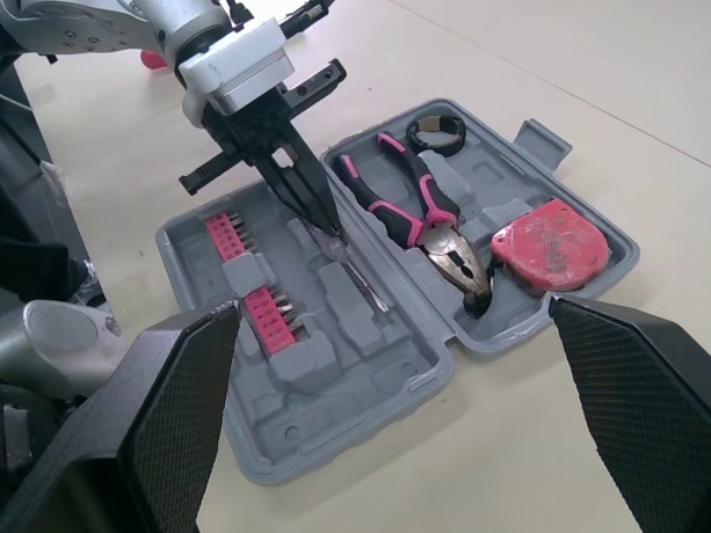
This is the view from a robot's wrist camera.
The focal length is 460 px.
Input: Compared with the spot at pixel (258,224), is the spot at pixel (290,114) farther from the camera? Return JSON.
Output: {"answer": false}
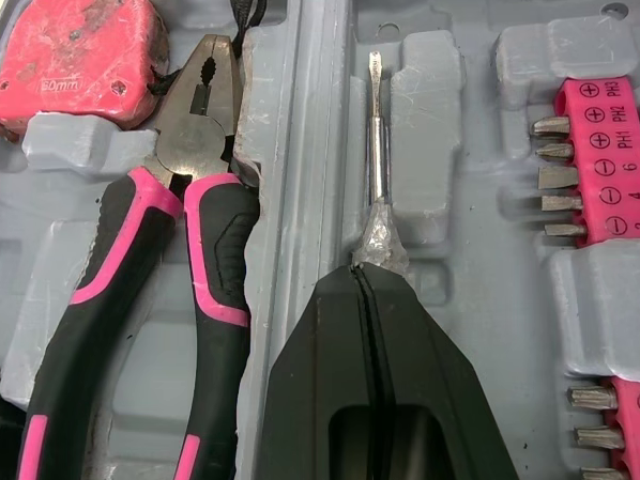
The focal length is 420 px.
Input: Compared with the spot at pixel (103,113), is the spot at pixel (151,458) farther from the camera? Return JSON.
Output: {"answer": false}
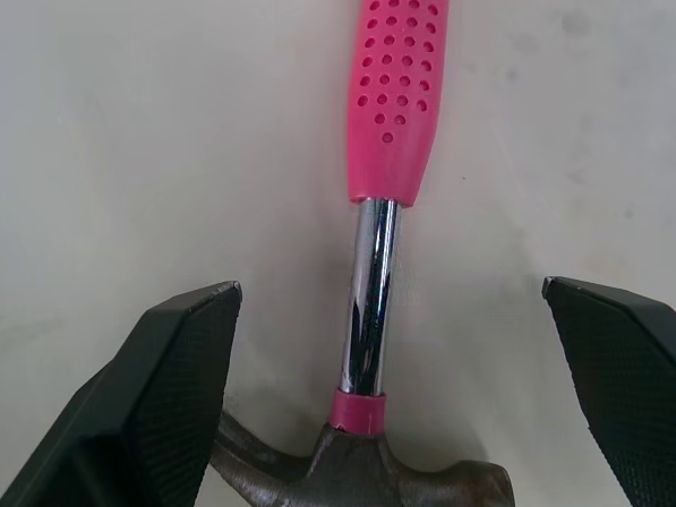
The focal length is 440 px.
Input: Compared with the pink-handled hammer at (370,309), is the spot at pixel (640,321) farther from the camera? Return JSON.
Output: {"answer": false}
